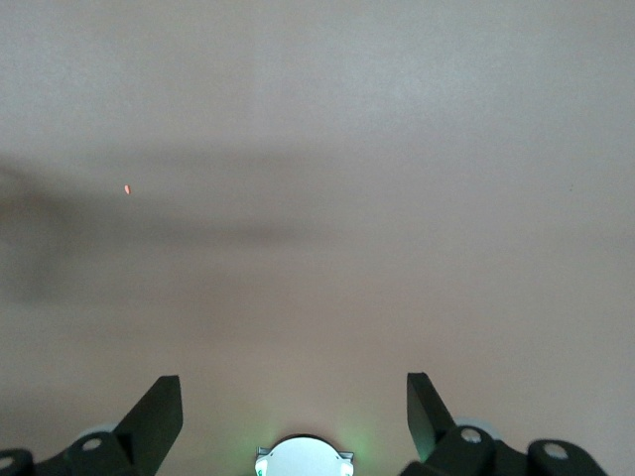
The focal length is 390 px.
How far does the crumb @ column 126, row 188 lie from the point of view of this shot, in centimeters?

58.4

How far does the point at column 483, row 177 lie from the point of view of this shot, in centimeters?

56.2

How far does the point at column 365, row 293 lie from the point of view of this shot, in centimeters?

63.0

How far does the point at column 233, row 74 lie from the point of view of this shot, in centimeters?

52.7

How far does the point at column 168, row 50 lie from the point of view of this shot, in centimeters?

51.9

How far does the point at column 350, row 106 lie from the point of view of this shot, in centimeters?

53.6

